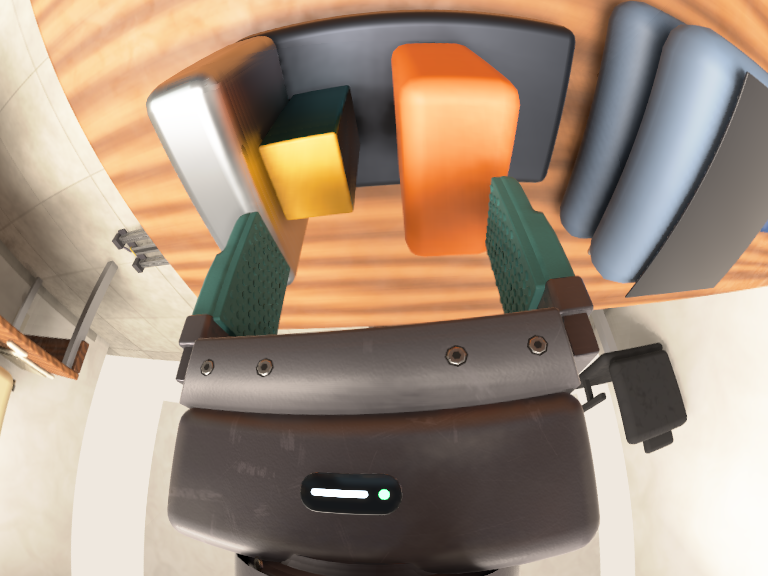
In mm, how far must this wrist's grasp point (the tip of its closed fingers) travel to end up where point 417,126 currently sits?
44

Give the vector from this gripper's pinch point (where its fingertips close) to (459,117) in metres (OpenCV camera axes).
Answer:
(0.031, -0.039, -0.024)

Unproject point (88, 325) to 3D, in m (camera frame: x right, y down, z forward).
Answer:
(-1.622, 0.206, 1.180)

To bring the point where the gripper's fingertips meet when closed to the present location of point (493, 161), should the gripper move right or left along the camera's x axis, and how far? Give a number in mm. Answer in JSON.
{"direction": "right", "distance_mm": 49}

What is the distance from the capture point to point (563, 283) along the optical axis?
0.242ft

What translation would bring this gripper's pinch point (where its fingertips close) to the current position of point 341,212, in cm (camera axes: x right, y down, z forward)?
(-2.0, -1.6, 3.9)

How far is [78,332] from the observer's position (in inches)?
43.36

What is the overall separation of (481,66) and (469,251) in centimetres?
9.5

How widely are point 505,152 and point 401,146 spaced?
44 mm

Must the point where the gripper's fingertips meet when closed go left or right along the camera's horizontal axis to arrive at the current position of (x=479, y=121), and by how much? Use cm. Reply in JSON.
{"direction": "right", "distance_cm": 3.9}

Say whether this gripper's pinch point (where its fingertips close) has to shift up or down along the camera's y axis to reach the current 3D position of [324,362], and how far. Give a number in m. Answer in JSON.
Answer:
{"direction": "down", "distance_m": 0.042}

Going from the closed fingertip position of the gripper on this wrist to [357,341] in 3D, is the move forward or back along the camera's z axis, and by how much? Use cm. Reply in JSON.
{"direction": "back", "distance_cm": 6.0}

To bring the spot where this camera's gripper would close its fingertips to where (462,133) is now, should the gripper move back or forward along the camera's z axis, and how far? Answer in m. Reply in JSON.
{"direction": "back", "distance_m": 0.019}

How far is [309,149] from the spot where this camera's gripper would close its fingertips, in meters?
0.051

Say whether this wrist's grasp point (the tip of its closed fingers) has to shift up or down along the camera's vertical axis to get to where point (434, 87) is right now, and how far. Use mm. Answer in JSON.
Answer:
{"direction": "up", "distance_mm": 47}

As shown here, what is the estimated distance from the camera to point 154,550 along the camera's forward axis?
8.424 ft

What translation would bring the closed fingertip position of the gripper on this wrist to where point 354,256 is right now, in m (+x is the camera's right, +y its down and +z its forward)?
(-0.031, -0.010, 0.231)

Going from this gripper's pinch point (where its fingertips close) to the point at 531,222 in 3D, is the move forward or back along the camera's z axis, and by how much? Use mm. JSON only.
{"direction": "back", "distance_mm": 39}

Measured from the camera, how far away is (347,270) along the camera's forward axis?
0.379 meters

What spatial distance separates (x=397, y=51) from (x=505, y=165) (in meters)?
0.094
